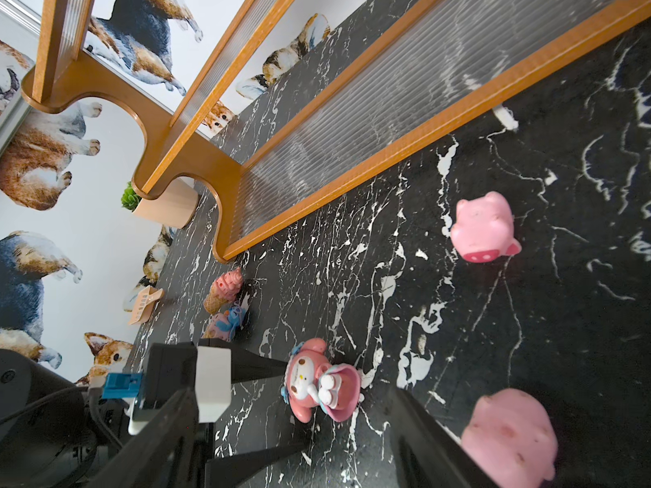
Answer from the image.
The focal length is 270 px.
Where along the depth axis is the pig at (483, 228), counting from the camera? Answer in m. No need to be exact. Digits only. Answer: 0.18
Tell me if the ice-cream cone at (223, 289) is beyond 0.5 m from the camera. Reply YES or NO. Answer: NO
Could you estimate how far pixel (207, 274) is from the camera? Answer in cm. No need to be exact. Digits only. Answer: 49
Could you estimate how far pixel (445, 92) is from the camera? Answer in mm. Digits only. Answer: 265
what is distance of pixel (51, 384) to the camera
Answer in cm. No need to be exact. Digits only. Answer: 14
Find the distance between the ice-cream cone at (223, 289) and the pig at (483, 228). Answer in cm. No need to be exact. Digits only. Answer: 31
